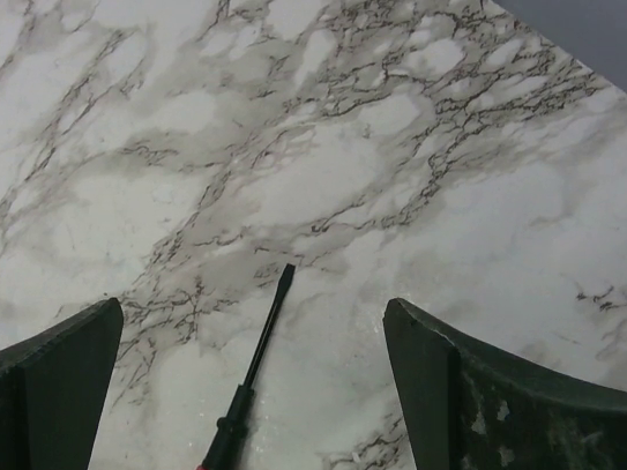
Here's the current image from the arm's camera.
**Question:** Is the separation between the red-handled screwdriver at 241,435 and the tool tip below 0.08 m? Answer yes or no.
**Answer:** no

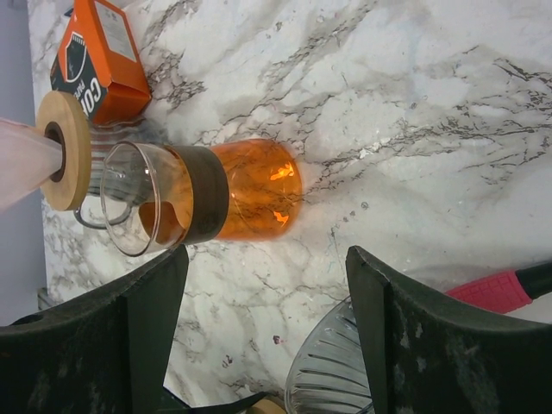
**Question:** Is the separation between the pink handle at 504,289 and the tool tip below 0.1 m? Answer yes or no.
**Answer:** no

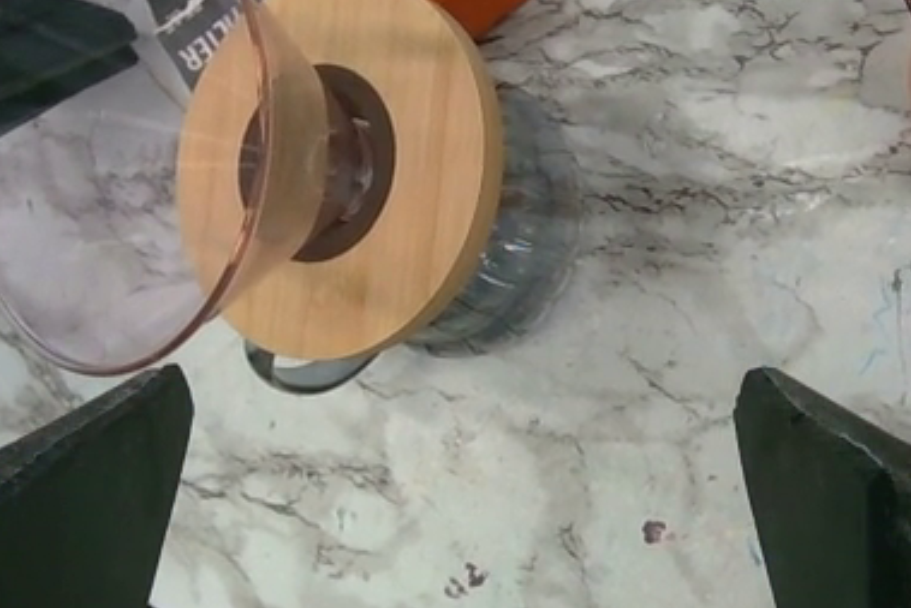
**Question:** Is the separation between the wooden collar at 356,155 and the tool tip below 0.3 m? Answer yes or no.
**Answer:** yes

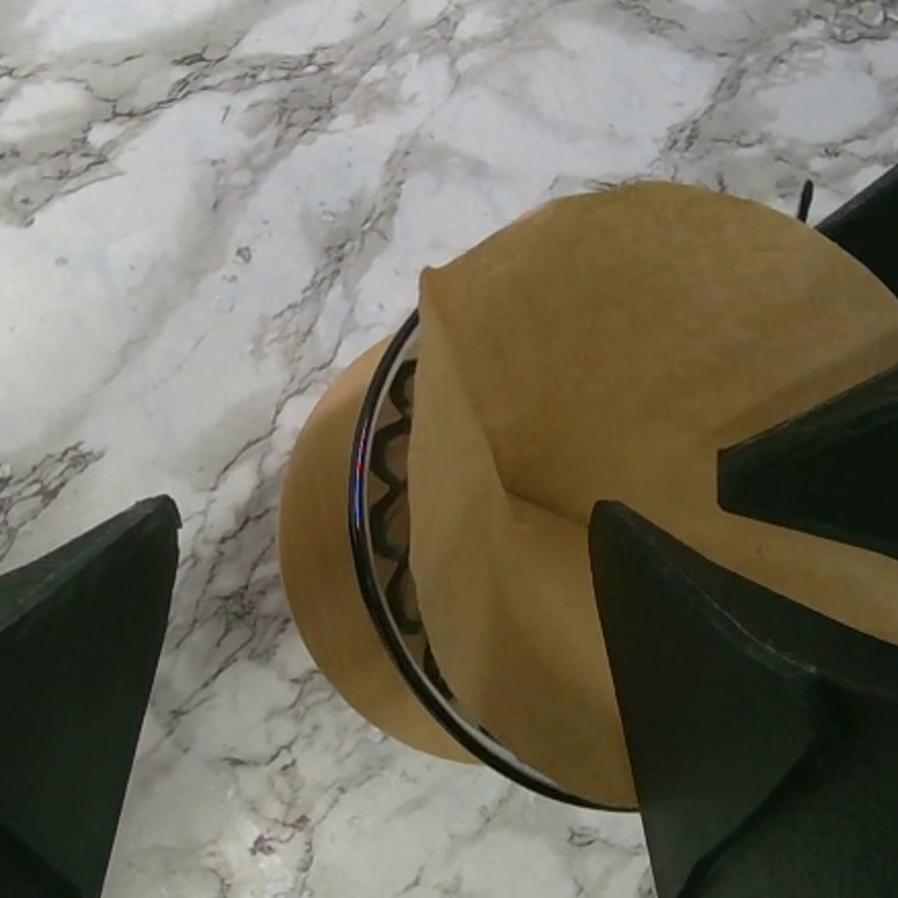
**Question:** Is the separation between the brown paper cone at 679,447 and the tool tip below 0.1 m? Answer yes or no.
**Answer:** yes

